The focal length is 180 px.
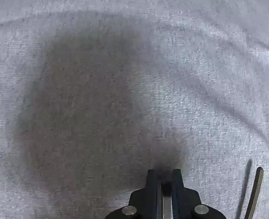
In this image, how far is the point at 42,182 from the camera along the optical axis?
105 millimetres

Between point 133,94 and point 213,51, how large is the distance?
0.294ft

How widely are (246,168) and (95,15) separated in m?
0.19

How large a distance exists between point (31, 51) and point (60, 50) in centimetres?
2.5

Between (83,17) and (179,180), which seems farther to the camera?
(83,17)

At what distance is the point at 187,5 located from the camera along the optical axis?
0.538ft

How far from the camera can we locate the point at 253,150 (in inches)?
5.44

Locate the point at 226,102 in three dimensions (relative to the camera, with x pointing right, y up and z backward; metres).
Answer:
(0.079, 0.007, -0.144)

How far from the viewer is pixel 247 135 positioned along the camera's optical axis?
0.460 ft

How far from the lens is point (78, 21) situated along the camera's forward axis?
5.38 inches

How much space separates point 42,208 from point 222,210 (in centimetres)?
13.9

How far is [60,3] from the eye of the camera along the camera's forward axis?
13.8cm

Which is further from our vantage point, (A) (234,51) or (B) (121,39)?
(A) (234,51)

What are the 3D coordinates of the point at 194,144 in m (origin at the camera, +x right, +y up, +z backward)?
(0.045, -0.025, -0.129)

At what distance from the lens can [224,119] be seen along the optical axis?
0.456ft

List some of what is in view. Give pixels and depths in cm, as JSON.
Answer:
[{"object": "grey cloth", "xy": [101, 42], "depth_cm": 13.5}]

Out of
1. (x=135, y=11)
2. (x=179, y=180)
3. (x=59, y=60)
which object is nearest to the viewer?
(x=179, y=180)

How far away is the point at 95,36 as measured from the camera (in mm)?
136
